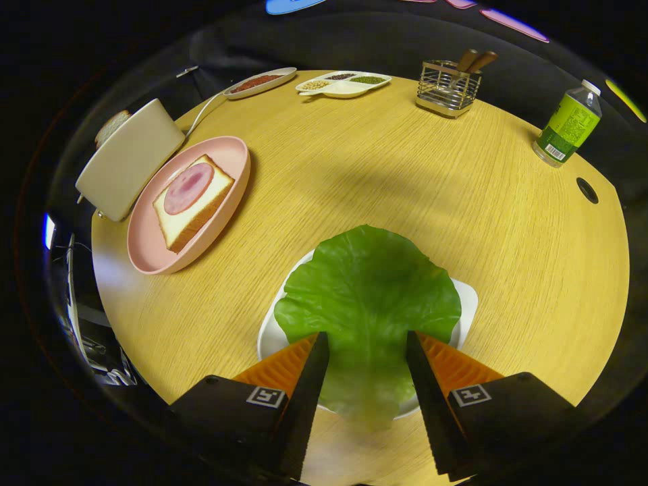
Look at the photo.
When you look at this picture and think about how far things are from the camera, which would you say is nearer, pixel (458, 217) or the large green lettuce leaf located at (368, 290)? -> The large green lettuce leaf located at (368, 290).
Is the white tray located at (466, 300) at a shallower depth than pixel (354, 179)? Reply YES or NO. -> YES.
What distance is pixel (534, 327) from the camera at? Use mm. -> Approx. 111 millimeters.
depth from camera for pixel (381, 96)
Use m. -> Approx. 0.291 meters.
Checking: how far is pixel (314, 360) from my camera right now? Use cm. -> Approx. 10.9 centimeters.
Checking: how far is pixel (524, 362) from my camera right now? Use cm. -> Approx. 10.0 centimeters.
